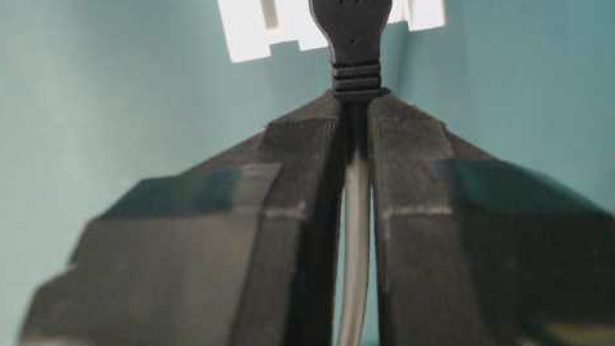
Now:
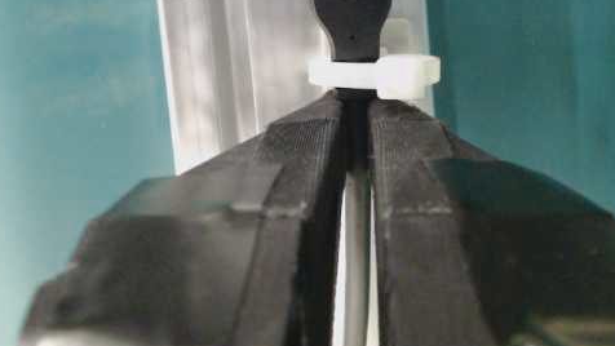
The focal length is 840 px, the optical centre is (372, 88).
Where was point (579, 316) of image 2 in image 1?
on the gripper
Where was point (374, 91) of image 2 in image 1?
moved
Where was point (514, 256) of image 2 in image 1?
on the gripper
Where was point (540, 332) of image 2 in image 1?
on the gripper
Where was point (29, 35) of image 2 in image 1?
out of view
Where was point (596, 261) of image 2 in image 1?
on the gripper
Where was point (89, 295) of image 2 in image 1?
on the gripper
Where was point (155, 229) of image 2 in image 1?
on the gripper
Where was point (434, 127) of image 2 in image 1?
on the gripper
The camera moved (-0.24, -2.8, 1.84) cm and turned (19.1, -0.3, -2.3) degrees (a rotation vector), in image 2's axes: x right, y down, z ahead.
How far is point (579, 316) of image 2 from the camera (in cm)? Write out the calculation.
In image 1: it moves with the camera, so can't triangulate
Depth ~ 7.3 cm
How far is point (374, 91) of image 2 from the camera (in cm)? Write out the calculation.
In image 1: it moved, so can't triangulate
Depth ~ 13.9 cm
